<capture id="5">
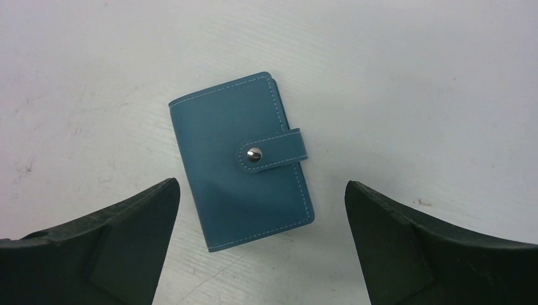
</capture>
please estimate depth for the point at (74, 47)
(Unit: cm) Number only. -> 20.3
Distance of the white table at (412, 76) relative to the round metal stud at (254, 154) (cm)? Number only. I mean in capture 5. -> 12.7
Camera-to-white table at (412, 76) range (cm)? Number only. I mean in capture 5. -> 19.6
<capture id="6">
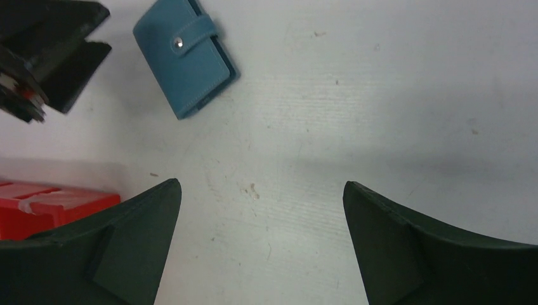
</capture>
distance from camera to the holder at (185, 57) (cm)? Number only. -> 25.5
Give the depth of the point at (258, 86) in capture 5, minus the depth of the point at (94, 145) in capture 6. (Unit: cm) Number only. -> -17.2
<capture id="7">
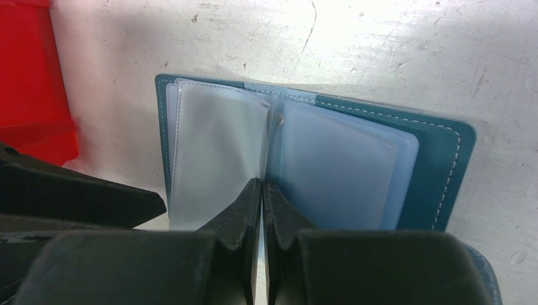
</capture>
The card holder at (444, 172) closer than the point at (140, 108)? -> yes
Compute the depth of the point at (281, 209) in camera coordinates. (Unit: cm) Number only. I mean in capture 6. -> 25.9
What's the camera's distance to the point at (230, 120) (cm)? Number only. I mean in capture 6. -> 26.8
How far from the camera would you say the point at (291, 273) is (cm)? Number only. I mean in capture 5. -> 19.4
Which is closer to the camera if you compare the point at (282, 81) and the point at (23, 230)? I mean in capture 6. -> point at (282, 81)
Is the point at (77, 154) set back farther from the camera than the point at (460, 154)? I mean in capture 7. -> yes
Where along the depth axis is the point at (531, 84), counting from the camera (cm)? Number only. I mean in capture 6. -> 17.8
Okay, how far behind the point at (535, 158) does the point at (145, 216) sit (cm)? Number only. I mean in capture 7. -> 6.7
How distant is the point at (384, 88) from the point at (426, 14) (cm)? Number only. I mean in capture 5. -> 6.2
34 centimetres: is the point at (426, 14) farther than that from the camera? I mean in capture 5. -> no
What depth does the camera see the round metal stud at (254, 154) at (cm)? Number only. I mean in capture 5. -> 17.2
